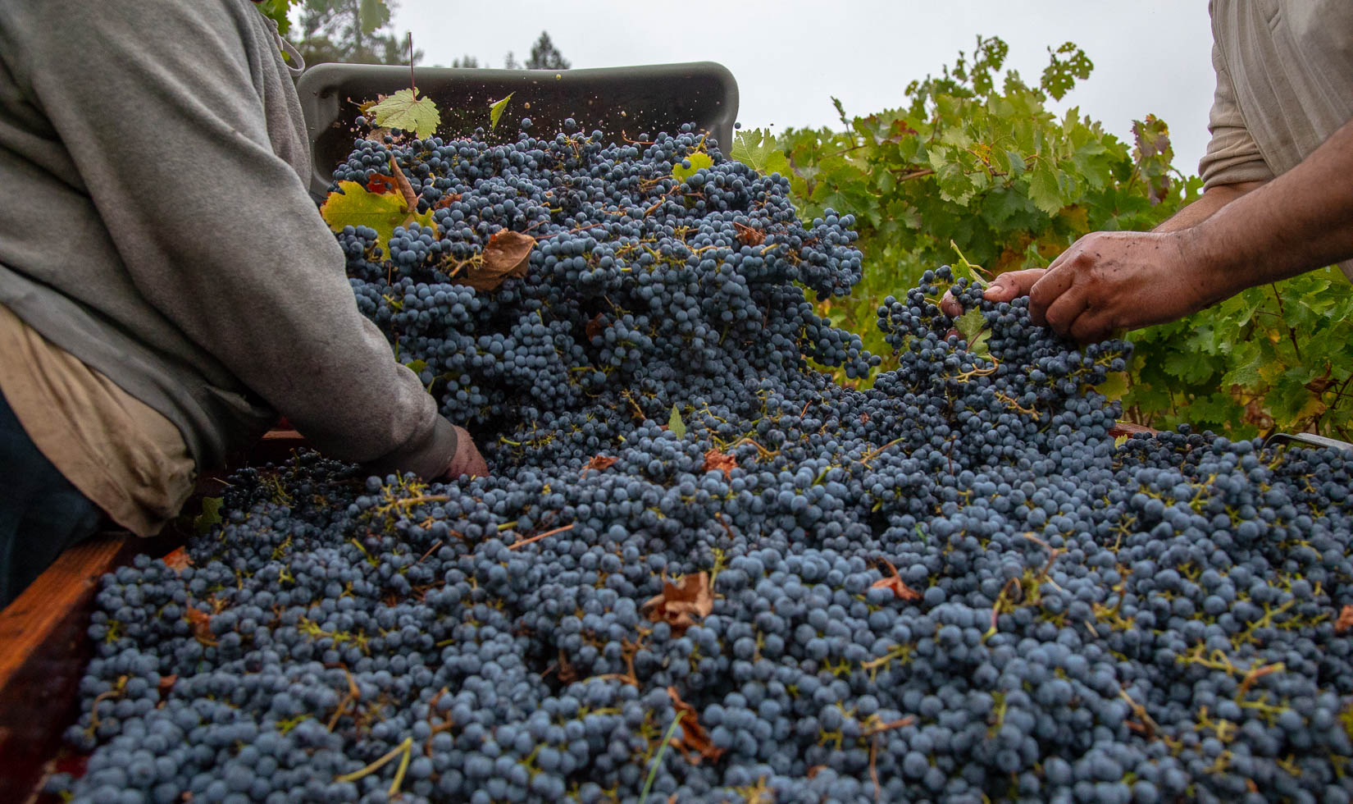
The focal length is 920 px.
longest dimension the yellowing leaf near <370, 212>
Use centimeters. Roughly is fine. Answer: 17
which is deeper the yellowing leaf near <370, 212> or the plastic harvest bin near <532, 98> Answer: plastic harvest bin
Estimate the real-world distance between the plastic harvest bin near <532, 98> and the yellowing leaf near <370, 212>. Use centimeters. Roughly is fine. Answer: 72
